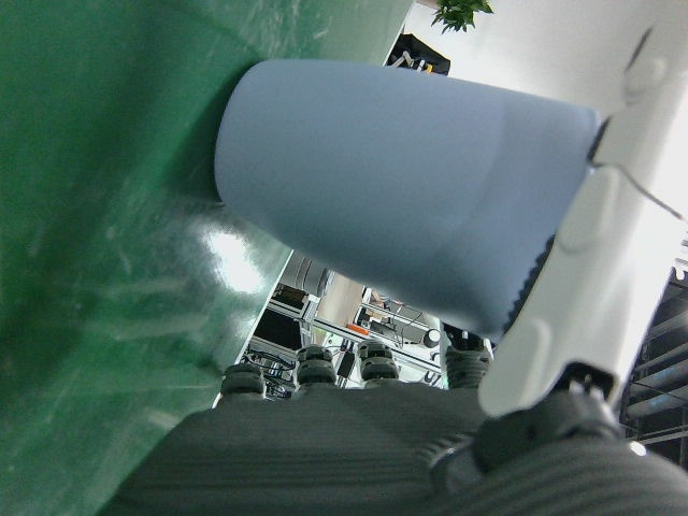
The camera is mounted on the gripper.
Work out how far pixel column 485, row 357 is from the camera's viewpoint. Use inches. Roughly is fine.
8 in
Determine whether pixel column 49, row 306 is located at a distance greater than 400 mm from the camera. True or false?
false
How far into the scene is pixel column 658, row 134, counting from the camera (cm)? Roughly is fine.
13 cm
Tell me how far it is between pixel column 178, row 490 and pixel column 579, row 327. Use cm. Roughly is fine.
8 cm
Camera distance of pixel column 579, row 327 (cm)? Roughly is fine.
9 cm
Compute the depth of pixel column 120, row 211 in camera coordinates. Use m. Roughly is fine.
0.19 m
